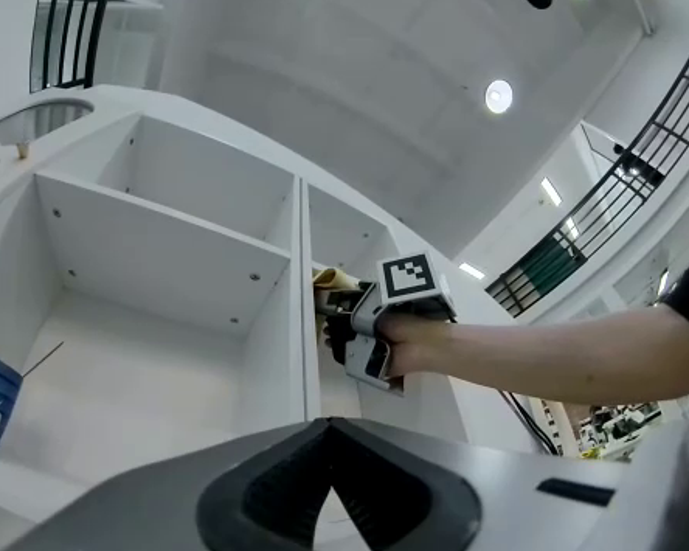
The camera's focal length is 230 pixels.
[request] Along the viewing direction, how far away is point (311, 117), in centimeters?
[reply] About 310 centimeters.
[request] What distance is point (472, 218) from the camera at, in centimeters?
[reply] About 437 centimeters.
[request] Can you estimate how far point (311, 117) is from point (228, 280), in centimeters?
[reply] About 362 centimeters.
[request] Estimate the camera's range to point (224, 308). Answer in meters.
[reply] About 0.37 meters.
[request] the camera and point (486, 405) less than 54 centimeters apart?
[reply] Nope.
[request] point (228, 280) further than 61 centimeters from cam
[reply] Nope.
